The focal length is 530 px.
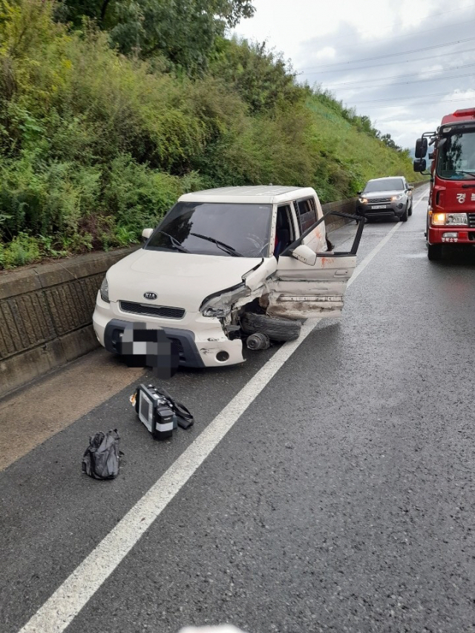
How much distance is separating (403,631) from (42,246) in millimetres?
5924

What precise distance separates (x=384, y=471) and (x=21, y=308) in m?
3.81

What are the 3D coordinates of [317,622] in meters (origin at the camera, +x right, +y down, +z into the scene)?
(0.35, 1.35, 2.35)

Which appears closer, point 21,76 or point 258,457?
point 258,457

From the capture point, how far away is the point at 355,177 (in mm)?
26484

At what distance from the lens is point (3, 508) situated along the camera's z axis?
128 inches

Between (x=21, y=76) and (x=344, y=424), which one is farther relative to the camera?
(x=21, y=76)

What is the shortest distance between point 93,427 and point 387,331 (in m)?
3.90

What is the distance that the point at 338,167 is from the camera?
24719mm

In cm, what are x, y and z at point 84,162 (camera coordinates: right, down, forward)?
(-260, -261, 909)

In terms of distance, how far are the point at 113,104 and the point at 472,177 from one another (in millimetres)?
6978

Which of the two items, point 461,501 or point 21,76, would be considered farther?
point 21,76

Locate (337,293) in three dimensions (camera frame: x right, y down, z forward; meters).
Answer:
(1.21, -0.28, 6.48)

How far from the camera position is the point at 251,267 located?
5.65 metres

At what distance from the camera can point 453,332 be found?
6496 millimetres

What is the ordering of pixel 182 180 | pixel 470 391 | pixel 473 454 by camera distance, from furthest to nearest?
1. pixel 182 180
2. pixel 470 391
3. pixel 473 454

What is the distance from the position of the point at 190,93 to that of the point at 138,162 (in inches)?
127

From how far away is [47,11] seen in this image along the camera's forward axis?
10.1m

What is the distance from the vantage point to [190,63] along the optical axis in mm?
16906

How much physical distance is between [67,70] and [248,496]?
926cm

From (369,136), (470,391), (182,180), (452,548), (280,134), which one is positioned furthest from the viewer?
(369,136)

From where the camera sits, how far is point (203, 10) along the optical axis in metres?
16.5

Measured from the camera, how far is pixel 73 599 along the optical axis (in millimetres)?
2506
